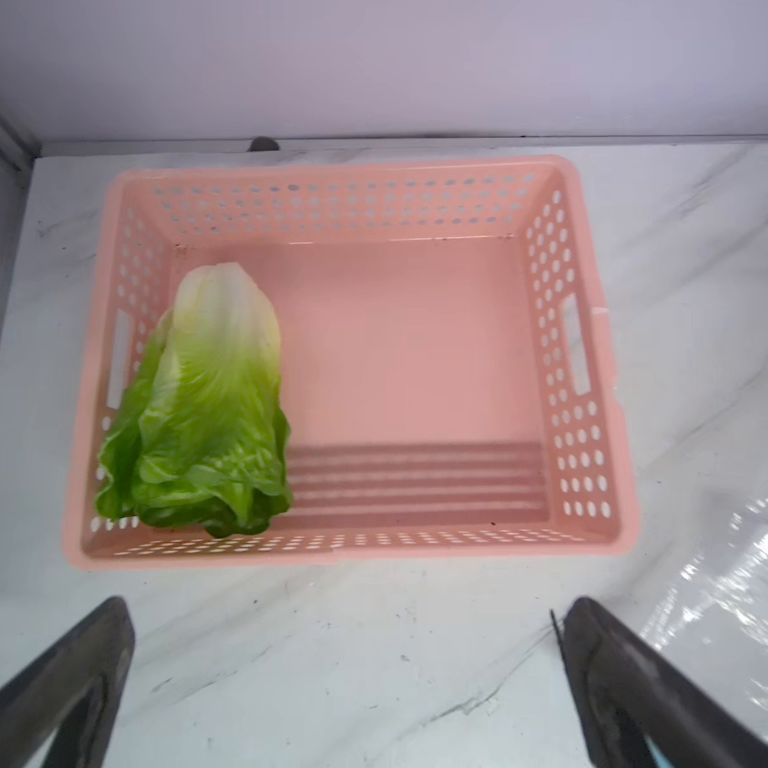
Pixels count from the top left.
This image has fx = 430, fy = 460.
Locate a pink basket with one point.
x=349, y=552
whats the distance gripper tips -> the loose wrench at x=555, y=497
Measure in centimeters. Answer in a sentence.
I can't find the loose wrench in this picture.
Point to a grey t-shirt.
I can't see the grey t-shirt here.
